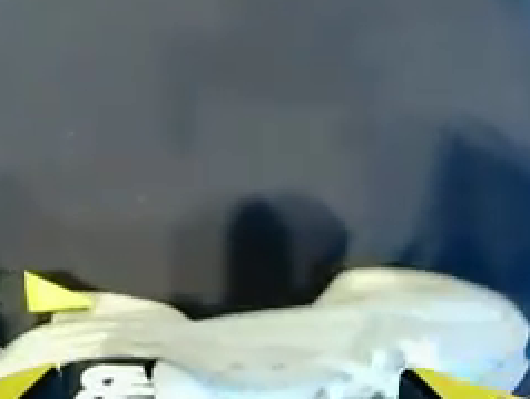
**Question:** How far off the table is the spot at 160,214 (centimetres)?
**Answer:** Approx. 0.0 centimetres.

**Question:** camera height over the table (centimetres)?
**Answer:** Approx. 27.5 centimetres.

